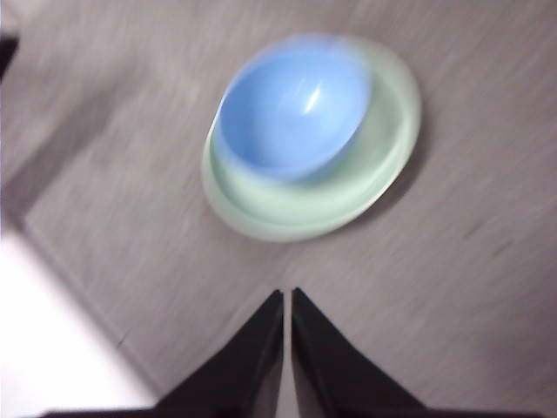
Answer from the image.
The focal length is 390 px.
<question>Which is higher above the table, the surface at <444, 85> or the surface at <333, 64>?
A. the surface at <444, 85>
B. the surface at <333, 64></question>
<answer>B</answer>
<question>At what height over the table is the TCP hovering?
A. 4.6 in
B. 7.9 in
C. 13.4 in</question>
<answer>B</answer>
